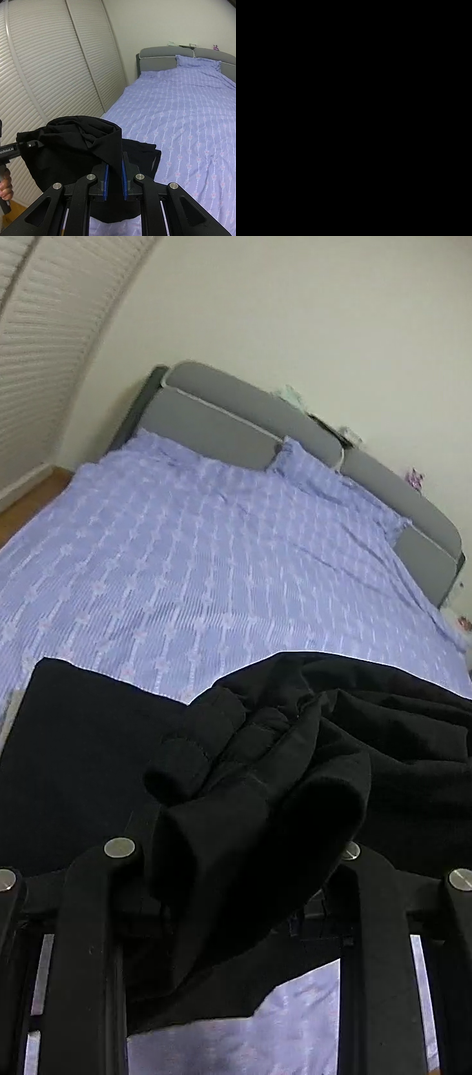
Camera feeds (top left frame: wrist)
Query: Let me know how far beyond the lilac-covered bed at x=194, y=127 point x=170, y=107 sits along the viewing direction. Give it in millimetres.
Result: 207 millimeters.
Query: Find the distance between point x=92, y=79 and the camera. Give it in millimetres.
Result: 1481 millimeters.
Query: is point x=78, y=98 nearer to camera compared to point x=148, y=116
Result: Nope.
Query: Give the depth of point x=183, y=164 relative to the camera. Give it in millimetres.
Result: 399 millimeters.
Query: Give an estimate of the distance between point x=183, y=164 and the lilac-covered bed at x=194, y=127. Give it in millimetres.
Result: 254 millimeters.
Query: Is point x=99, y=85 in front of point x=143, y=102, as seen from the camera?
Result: Nope.
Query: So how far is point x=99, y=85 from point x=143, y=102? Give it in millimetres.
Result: 940 millimeters.
